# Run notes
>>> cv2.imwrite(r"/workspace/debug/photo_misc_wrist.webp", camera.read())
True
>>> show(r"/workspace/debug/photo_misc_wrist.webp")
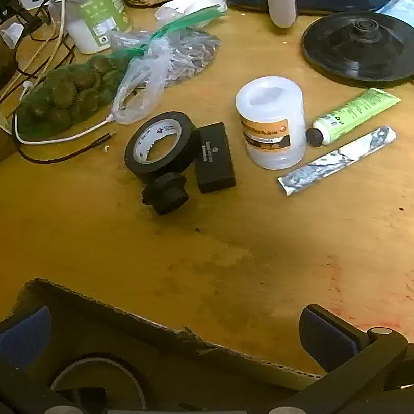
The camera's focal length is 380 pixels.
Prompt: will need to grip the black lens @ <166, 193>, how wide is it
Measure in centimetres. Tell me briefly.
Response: Around 3.8 cm, I'd say.

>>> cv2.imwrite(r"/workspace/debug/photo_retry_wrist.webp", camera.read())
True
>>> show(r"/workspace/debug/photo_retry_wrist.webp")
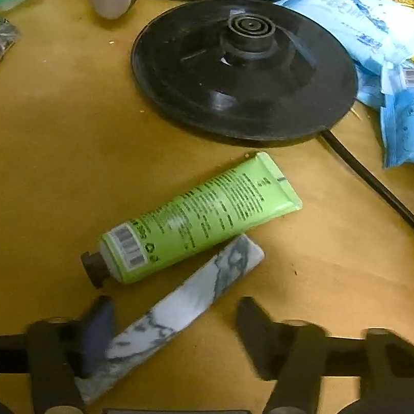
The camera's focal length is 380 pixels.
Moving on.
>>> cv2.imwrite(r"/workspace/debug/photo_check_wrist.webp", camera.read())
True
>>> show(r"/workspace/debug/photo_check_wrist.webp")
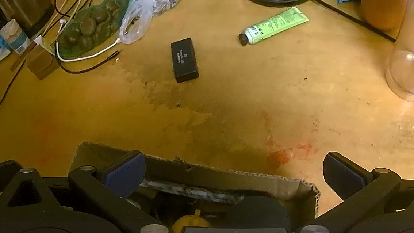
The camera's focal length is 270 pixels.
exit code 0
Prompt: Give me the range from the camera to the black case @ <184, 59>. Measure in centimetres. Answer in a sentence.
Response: Its depth is about 38.1 cm.

